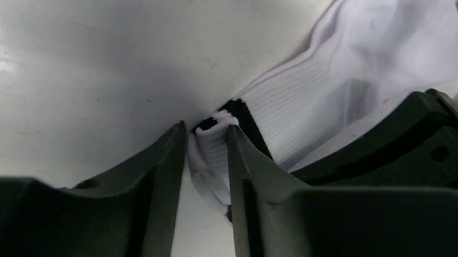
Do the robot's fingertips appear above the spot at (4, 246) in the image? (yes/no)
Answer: Yes.
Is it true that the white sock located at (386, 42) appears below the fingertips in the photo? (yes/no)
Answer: No.
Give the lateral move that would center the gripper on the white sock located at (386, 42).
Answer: The lateral move that lines the hand up with the white sock located at (386, 42) is 12.2 centimeters right.
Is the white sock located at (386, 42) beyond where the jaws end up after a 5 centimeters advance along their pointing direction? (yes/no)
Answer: Yes.
